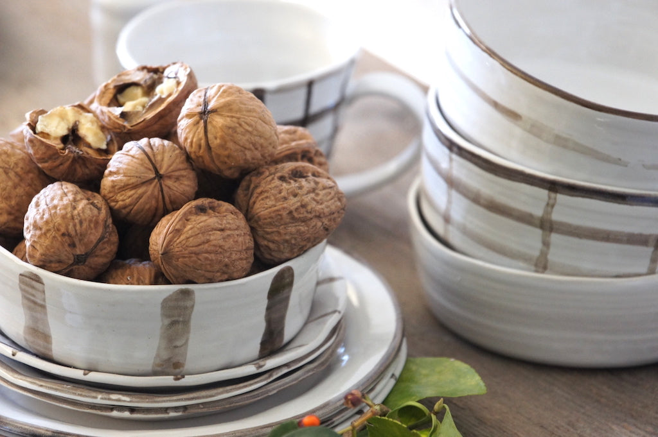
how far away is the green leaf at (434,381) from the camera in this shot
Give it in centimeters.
40.1
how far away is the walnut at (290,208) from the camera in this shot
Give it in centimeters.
37.1
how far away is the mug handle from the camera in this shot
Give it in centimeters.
55.0
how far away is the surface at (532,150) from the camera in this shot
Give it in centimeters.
41.3
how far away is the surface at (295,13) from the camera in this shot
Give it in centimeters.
59.0
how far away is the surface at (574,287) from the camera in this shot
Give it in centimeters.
42.1
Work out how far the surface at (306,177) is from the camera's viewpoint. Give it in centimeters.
38.1
